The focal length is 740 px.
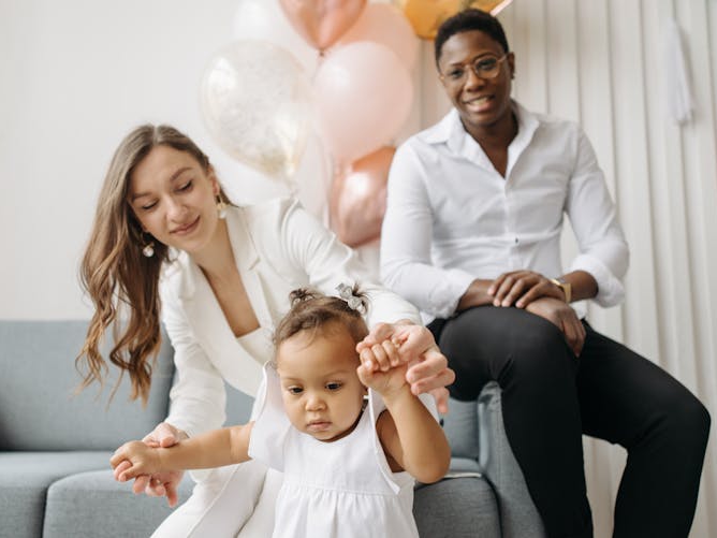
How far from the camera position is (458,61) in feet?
5.78

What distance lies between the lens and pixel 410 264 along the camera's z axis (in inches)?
65.8

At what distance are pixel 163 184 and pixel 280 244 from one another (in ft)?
0.87

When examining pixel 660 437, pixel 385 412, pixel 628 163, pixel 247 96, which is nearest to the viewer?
pixel 385 412

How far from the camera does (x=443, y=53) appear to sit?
1.81 meters

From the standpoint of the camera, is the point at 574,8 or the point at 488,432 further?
the point at 574,8

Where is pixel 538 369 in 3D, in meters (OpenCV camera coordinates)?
(0.33, 0.18, 1.34)

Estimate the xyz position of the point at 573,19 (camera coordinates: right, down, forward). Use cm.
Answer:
(76, -87, 261)

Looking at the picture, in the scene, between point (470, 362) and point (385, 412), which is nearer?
point (385, 412)

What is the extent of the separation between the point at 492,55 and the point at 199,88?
987 millimetres

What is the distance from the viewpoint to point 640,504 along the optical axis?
1.38 m

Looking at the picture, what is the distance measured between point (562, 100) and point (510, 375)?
4.97 feet

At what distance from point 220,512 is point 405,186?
876mm

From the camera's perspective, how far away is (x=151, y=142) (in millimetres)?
1469

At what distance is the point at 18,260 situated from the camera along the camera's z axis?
8.91 ft

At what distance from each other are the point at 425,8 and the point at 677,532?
1694mm

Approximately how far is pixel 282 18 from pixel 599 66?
1.11 m

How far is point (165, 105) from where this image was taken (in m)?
2.75

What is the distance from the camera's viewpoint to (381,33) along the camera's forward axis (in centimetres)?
236

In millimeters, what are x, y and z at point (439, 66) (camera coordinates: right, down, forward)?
(200, -501, 1833)

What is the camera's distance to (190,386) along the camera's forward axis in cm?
151

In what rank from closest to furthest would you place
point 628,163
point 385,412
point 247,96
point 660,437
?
point 385,412 < point 660,437 < point 247,96 < point 628,163
